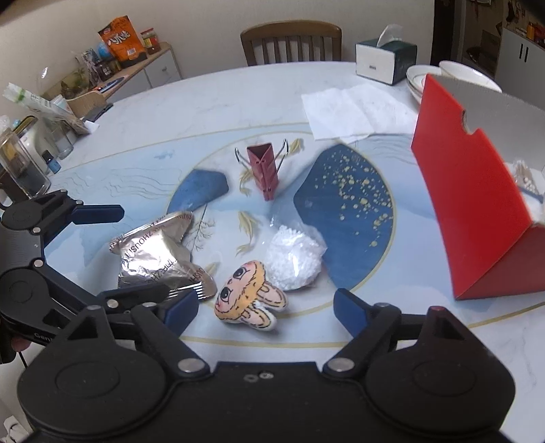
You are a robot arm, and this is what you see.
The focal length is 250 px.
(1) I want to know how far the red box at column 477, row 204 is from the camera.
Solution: 14.1 cm
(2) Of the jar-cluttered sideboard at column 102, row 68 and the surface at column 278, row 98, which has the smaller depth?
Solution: the surface at column 278, row 98
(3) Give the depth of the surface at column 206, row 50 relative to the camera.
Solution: 97.6 cm
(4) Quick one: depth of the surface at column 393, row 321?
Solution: 7.7 cm
